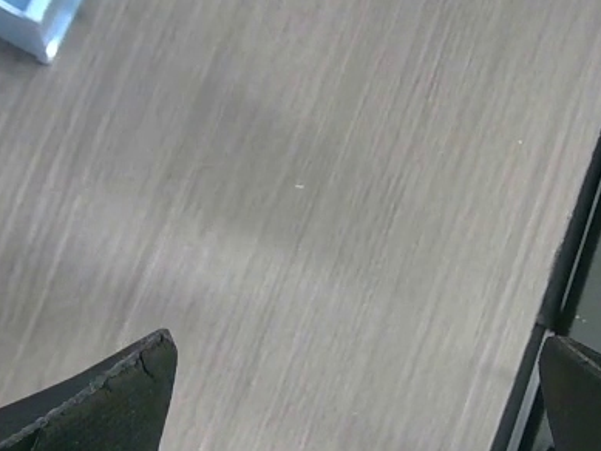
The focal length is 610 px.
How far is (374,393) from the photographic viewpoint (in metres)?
0.321

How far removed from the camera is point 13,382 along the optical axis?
0.856 feet

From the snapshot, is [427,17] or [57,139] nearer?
[57,139]

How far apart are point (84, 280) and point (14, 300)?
2.7 cm

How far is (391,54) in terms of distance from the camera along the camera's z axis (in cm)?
32.4

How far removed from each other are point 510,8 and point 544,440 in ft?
0.883

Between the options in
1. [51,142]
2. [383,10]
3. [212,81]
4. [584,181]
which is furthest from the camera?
[584,181]

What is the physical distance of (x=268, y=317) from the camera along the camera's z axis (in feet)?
0.984

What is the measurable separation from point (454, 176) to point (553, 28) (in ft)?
0.390

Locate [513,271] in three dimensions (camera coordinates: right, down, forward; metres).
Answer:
(0.129, 0.027, 0.355)

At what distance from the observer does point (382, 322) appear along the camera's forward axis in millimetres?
323

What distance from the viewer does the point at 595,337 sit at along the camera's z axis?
0.379m

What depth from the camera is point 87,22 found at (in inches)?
10.72

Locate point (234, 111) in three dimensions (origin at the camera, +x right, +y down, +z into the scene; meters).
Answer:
(-0.030, -0.053, 0.294)

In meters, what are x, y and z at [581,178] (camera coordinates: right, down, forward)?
(0.180, -0.031, 0.373)

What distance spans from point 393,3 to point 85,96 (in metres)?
0.161

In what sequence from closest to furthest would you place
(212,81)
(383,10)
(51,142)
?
(51,142), (212,81), (383,10)

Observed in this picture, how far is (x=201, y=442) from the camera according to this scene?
0.288m

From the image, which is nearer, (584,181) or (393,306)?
(393,306)

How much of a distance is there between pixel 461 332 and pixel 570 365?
225 mm

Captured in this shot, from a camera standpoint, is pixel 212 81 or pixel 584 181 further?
pixel 584 181

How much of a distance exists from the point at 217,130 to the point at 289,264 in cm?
7.2

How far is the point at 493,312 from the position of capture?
0.350 metres
